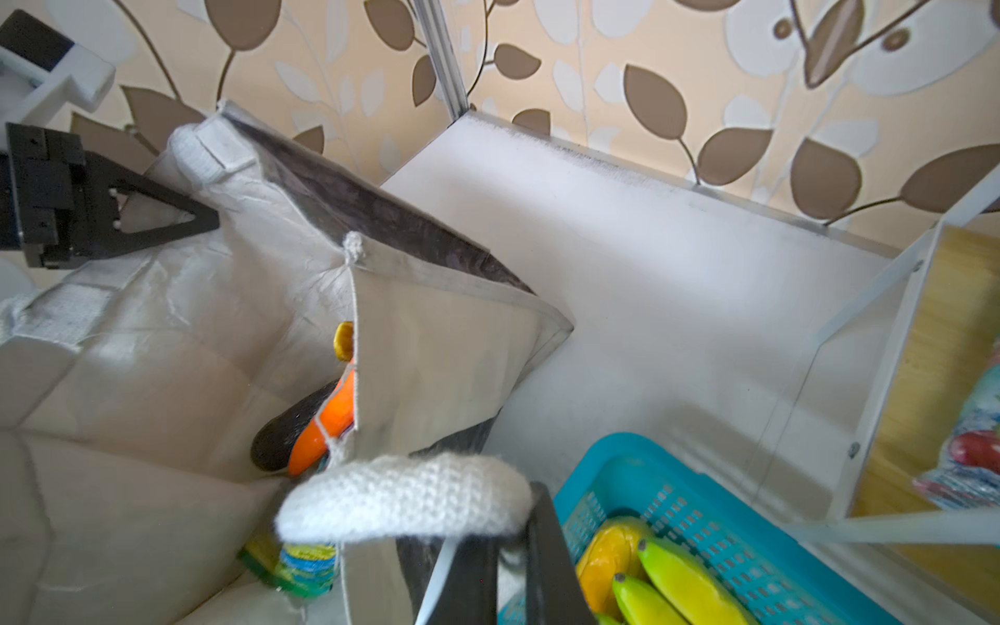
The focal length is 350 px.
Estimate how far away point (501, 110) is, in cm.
70.2
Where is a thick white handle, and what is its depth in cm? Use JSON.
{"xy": [405, 498], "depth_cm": 7.1}
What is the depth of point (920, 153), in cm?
34.7
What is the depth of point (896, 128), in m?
0.35
